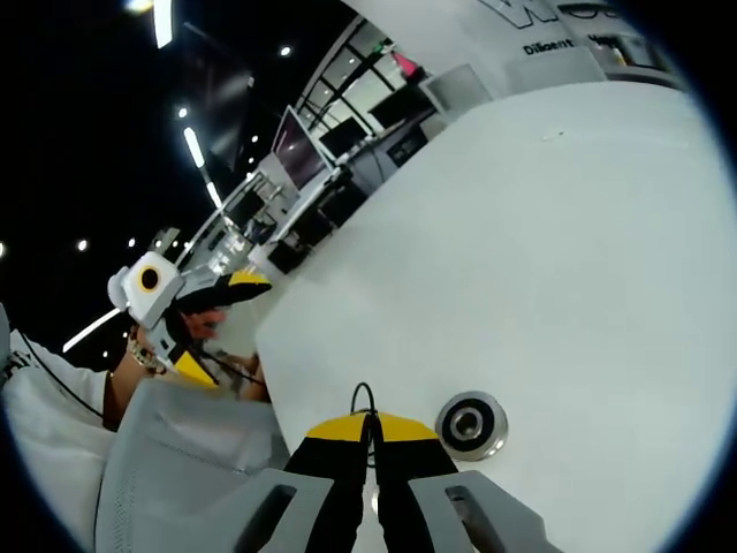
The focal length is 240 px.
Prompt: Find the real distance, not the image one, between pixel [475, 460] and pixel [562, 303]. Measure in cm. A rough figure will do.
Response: 12 cm

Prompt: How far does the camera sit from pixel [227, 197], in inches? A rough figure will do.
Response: 175 in

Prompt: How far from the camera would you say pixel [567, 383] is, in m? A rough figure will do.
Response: 0.10 m

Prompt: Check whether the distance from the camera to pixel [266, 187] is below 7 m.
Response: yes

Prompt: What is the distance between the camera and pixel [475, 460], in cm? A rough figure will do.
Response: 10 cm

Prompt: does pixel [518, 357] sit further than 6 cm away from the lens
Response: yes

